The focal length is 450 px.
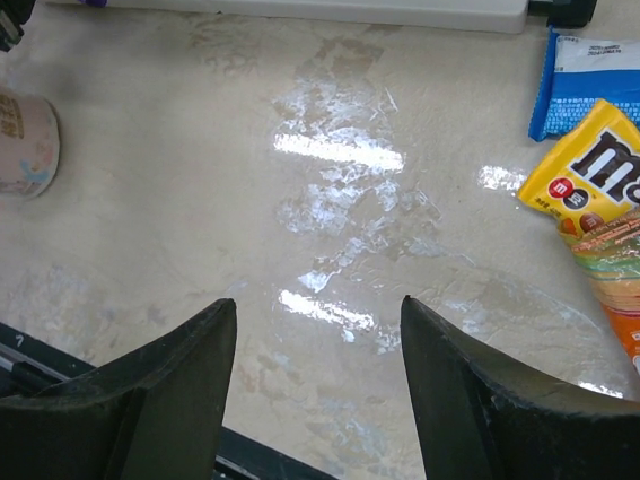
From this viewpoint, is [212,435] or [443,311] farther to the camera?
[443,311]

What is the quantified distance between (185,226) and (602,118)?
0.306 meters

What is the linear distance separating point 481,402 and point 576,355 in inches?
9.11

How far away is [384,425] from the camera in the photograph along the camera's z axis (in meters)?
0.309

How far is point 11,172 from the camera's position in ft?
1.319

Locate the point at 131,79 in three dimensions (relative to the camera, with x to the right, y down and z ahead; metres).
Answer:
(-0.171, -0.145, 0.404)

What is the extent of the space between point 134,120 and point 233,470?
0.316m

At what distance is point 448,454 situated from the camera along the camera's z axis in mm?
92

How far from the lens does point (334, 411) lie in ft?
1.064

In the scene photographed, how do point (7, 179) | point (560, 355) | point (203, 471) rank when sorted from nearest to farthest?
point (203, 471) → point (560, 355) → point (7, 179)

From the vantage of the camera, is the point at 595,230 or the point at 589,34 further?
the point at 589,34

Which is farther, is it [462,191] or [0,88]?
[0,88]

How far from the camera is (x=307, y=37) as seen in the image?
33.4cm

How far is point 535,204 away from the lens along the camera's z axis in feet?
0.845

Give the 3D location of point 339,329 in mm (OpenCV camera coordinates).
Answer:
(14, 65, 323)

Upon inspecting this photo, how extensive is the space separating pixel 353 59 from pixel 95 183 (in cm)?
27.0

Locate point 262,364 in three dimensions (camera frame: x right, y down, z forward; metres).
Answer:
(-0.046, 0.098, 0.349)

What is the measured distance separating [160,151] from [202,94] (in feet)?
0.207

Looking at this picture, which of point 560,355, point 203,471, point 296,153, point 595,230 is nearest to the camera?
point 203,471

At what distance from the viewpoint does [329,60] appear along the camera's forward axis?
327mm

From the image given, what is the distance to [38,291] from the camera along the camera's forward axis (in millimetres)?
455

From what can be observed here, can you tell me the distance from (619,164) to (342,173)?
0.168 m

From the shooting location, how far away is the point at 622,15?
0.255 meters
